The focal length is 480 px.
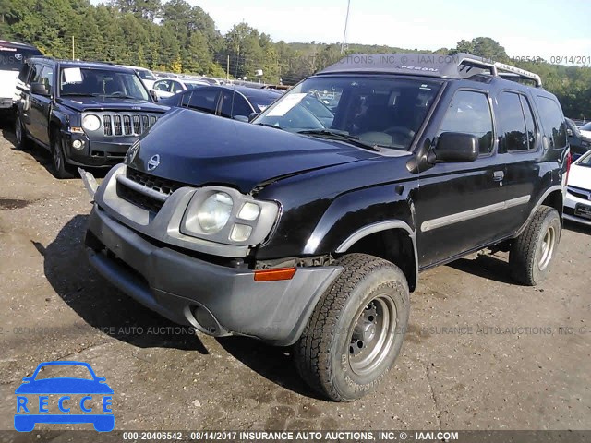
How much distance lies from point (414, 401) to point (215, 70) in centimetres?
6427

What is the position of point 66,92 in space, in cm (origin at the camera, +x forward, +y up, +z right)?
(752, 203, -361)

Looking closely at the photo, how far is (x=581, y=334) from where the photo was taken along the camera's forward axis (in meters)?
4.09

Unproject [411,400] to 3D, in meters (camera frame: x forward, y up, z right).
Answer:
(2.92, -1.09, 0.71)

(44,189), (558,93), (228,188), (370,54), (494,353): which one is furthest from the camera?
(558,93)

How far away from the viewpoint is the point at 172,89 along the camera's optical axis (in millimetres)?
18938

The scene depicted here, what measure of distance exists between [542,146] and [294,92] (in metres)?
2.49

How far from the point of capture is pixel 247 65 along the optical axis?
64375 mm

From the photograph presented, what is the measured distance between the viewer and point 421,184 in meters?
3.15

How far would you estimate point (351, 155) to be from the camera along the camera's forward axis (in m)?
2.90

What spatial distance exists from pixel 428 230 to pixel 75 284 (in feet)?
9.26

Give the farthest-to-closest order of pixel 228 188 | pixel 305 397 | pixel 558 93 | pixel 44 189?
pixel 558 93, pixel 44 189, pixel 305 397, pixel 228 188

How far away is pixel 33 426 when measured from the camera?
7.92 feet

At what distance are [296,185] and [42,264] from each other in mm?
2933

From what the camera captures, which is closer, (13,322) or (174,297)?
(174,297)

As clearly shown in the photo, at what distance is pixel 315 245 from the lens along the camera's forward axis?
96.3 inches

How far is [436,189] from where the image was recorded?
3.28 meters

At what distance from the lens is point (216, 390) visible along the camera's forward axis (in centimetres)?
281

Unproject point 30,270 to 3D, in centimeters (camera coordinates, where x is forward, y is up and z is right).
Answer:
(409, -42, -228)

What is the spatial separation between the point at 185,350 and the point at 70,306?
41.1 inches

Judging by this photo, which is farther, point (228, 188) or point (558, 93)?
point (558, 93)

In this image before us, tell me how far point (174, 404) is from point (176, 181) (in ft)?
4.07

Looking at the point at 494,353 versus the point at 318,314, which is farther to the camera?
the point at 494,353
